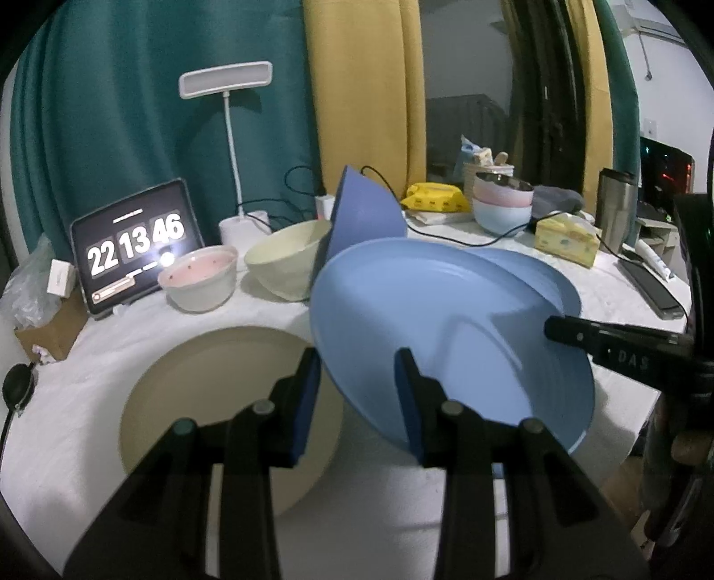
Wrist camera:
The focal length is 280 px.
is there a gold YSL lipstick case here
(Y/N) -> N.
Find the tablet and give the pixel. -> (134, 243)
Report the depth value at the point at (459, 300). Measure in inches. -> 8.2
